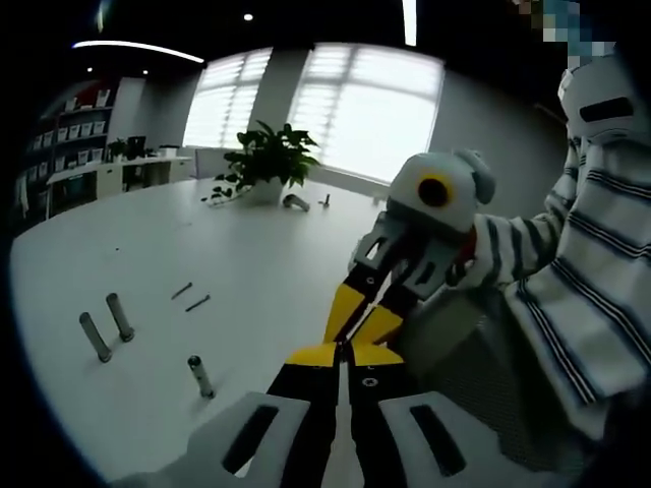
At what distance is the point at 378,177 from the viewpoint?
242.3 centimetres

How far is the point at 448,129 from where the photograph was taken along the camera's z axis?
1998 millimetres

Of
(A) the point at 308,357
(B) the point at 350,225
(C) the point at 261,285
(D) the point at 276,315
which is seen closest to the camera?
(A) the point at 308,357

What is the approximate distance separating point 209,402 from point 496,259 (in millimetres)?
349

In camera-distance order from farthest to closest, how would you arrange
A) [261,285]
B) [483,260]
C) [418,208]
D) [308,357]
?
[261,285], [483,260], [418,208], [308,357]

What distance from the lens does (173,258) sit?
0.349 meters

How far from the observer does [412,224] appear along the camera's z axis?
18.2 centimetres

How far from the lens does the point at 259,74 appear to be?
2320mm

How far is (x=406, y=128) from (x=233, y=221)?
231.6 cm

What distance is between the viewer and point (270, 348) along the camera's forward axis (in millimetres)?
252

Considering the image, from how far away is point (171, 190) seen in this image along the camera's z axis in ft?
2.524

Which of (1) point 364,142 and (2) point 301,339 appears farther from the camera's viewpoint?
(1) point 364,142

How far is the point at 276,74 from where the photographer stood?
2.190 metres

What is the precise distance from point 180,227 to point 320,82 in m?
2.711

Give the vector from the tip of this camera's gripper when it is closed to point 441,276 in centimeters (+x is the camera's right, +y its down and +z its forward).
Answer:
(7.6, -3.8, 3.8)

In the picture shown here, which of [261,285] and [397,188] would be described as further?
[261,285]

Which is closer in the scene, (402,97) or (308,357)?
(308,357)

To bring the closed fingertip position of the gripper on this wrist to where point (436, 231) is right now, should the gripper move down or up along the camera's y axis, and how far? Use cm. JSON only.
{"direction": "up", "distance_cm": 7.4}

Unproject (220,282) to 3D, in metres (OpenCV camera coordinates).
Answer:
(-0.214, 0.058, 0.340)

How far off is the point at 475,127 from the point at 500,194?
86.6 centimetres

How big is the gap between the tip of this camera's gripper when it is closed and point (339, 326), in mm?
22

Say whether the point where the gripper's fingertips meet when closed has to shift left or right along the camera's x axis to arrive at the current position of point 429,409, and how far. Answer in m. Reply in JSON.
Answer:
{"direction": "right", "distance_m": 0.025}

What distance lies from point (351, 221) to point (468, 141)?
6.885ft

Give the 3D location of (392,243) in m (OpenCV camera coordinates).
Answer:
(0.043, -0.005, 0.174)

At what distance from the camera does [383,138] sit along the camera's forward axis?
2.260m

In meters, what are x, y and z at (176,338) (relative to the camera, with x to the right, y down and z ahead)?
(-0.214, 0.116, 0.204)

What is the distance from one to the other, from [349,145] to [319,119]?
0.536 m
